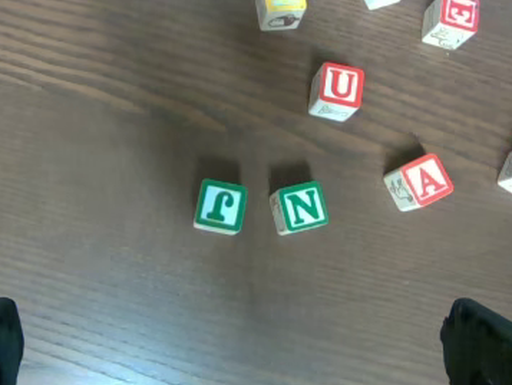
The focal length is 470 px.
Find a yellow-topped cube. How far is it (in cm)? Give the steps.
Pixel: (280, 2)
Endpoints: (258, 3), (305, 0)
Span in the image = sqrt((305 - 258)^2 + (3 - 0)^2) = 47 px
True span: about 3.5 cm
Depth = focal length * true span / span in the image = 470 * 3.5 / 47 = 35.0 cm
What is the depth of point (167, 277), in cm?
32.0
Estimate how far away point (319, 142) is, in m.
0.353
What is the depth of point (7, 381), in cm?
9.2
